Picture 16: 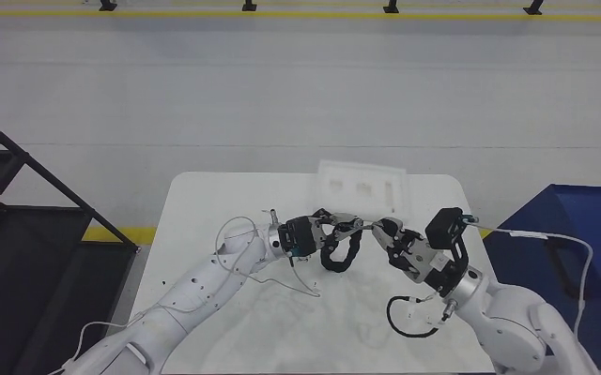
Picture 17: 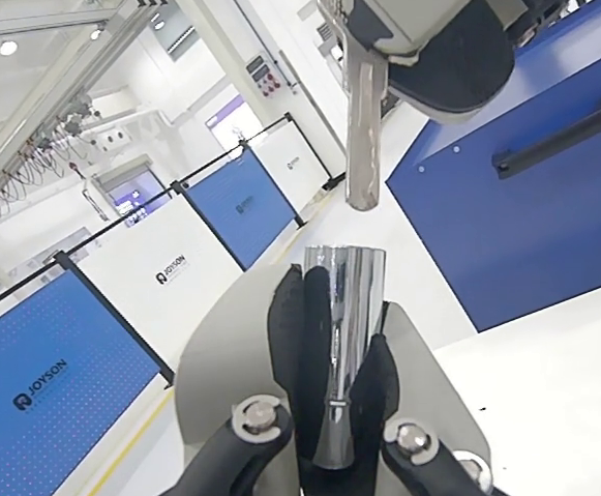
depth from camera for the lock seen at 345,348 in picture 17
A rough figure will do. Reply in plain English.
Roughly 0.1 m.
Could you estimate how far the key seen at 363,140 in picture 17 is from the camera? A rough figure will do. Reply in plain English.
Maybe 0.1 m.
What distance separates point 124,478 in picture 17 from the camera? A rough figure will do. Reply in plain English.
The camera is 2.7 m from point 124,478 in picture 17.
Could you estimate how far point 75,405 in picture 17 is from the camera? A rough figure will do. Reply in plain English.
The camera is 3.1 m from point 75,405 in picture 17.
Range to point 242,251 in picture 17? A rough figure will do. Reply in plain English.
Its depth is about 4.9 m.
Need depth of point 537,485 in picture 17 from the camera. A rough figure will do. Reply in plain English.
That's 0.4 m.
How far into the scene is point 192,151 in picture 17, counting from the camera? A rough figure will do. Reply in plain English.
Somewhere near 7.5 m.
